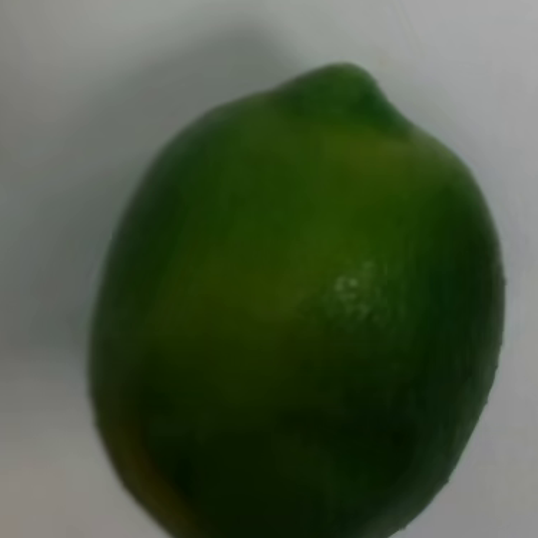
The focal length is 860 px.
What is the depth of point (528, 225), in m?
0.17
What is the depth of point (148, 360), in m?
0.12
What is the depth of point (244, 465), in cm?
12.1
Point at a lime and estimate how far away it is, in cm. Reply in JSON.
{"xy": [300, 319], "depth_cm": 11.7}
